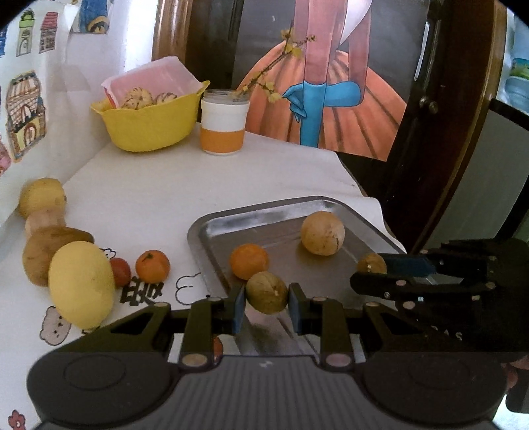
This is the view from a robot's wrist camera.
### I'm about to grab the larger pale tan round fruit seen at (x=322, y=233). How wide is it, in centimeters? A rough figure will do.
Around 4 centimeters, I'd say.

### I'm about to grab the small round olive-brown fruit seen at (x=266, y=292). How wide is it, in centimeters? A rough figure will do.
Around 3 centimeters, I'd say.

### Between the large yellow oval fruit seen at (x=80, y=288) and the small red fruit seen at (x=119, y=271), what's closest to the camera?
The large yellow oval fruit is the nearer one.

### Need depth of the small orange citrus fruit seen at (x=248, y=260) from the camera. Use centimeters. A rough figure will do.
20 centimeters, roughly.

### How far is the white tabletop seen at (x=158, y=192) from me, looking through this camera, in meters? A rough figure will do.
Estimated at 0.29 meters.

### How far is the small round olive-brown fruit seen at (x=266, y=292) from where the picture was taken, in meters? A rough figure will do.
Approximately 0.14 meters.

